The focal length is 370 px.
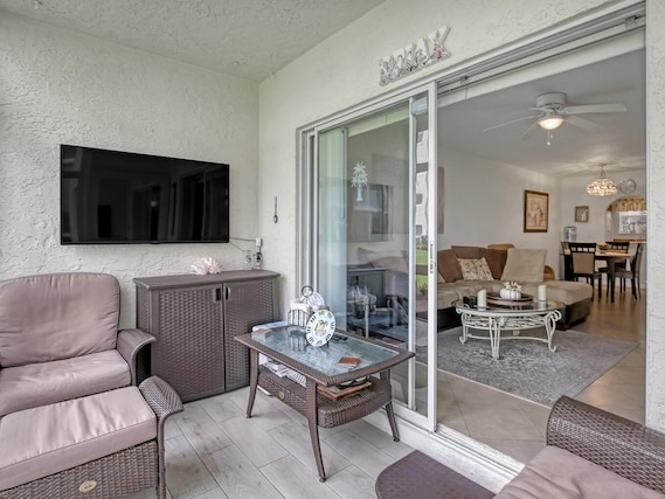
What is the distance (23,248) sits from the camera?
267 centimetres

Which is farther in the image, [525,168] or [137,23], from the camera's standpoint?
[525,168]

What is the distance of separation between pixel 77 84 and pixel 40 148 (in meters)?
0.56

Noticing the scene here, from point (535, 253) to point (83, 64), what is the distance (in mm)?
5999

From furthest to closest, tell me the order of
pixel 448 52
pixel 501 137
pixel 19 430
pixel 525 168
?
pixel 525 168, pixel 501 137, pixel 448 52, pixel 19 430

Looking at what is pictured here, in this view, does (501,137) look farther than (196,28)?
Yes

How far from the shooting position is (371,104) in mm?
2569

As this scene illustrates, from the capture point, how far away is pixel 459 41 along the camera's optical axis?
6.41 feet

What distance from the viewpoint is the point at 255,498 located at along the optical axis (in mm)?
1807

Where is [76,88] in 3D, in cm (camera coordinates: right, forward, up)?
(-190, 284, 120)

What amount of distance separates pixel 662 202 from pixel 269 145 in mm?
3030

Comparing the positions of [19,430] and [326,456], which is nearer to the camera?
[19,430]

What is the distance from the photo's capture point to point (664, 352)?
1.34 m

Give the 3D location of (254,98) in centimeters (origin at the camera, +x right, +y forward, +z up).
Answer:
(-78, 374, 150)

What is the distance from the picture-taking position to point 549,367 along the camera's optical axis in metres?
3.35

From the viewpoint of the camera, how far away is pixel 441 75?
6.82 ft

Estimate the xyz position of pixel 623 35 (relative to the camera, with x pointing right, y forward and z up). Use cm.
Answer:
(124, 155, 91)

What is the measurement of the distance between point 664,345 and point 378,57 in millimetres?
2156

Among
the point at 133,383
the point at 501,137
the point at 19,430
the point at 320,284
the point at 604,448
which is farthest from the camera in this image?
the point at 501,137

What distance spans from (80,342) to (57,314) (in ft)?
0.78

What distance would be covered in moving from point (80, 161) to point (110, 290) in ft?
3.17

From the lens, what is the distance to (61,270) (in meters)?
2.80

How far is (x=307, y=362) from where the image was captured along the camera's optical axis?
2.04 meters
